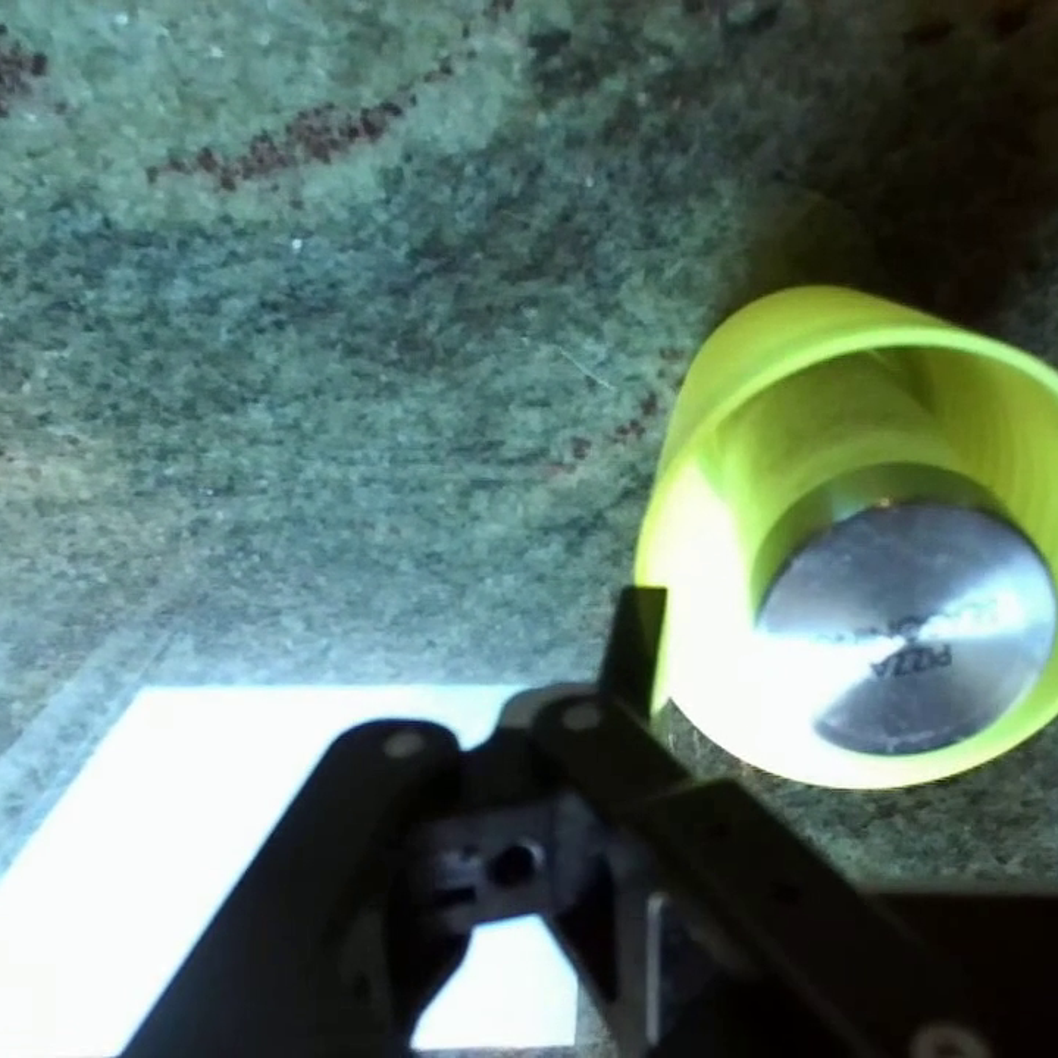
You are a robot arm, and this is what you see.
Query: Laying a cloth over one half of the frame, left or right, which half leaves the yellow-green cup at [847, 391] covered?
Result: right
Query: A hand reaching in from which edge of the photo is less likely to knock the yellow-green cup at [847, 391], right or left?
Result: left
